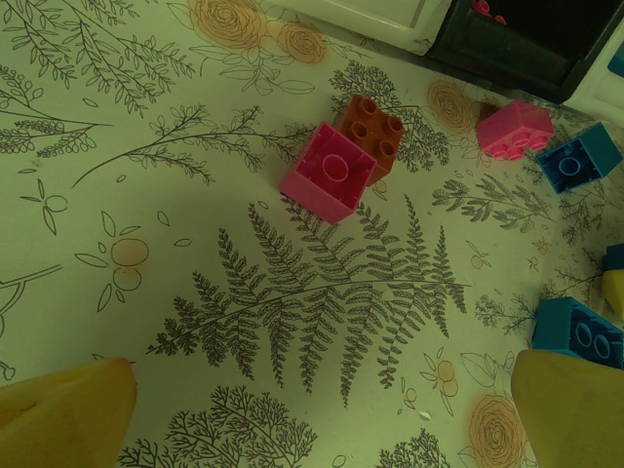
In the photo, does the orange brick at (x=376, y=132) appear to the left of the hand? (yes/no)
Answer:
no
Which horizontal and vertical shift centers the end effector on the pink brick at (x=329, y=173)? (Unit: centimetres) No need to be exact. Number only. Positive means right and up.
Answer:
[0, 2]
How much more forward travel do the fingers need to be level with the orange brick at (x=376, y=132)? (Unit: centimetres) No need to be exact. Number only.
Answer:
12
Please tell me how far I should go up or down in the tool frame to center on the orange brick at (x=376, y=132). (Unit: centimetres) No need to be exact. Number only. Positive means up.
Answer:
4
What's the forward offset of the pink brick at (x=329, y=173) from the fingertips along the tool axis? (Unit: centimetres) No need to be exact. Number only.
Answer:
9
